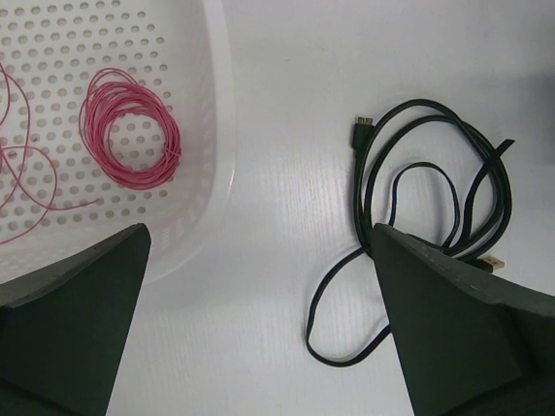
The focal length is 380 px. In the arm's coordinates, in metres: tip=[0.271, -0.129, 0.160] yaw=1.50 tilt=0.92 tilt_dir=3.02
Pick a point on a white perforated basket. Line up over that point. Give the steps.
White perforated basket: pixel (72, 14)
Where the gripper would land: (249, 217)
Offset right in the picture ~ -0.135 m
Offset up in the picture ~ 0.155 m
Picture right, in the arm's axes = (cos(yaw), sin(yaw)) = (cos(1.50), sin(1.50)) = (0.071, 0.997)
Picture up, in the arm's axes = (-sin(yaw), cos(yaw)) = (-0.997, 0.071)
Move = offset right * picture right + offset up * picture up = -0.135 * (0.071, 0.997) + 0.155 * (-0.997, 0.071) = (-0.164, -0.124) m
Target = tip + move = (0.271, -0.129) + (-0.164, -0.124) = (0.107, -0.253) m
Distance to move = sqrt((-0.164)**2 + (-0.124)**2) = 0.206 m
Already lined up (within 0.02 m)? 0.206 >= 0.02, so no
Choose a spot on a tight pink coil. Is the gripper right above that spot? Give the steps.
Tight pink coil: pixel (115, 98)
Where the gripper would land: (249, 217)
Offset right in the picture ~ -0.100 m
Offset up in the picture ~ 0.089 m
Picture right, in the arm's axes = (cos(yaw), sin(yaw)) = (cos(1.50), sin(1.50)) = (0.071, 0.997)
Picture up, in the arm's axes = (-sin(yaw), cos(yaw)) = (-0.997, 0.071)
Move = offset right * picture right + offset up * picture up = -0.100 * (0.071, 0.997) + 0.089 * (-0.997, 0.071) = (-0.096, -0.093) m
Target = tip + move = (0.271, -0.129) + (-0.096, -0.093) = (0.175, -0.222) m
Distance to move = sqrt((-0.096)**2 + (-0.093)**2) = 0.134 m
Lined up (within 0.02 m)? 0.134 >= 0.02, so no
